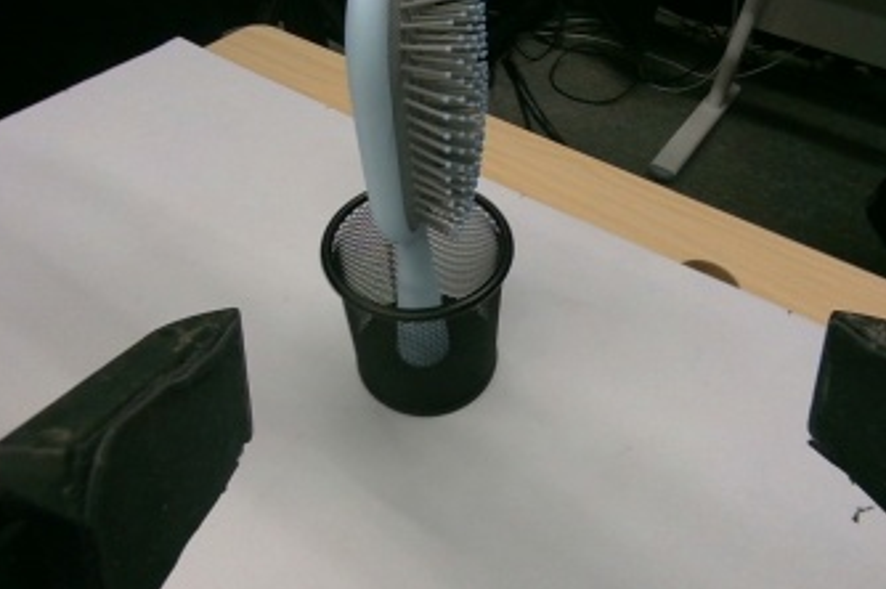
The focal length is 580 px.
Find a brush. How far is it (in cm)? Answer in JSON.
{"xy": [417, 11], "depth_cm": 18.0}
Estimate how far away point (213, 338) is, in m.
0.076
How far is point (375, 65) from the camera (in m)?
0.175
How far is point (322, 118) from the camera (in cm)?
49.5
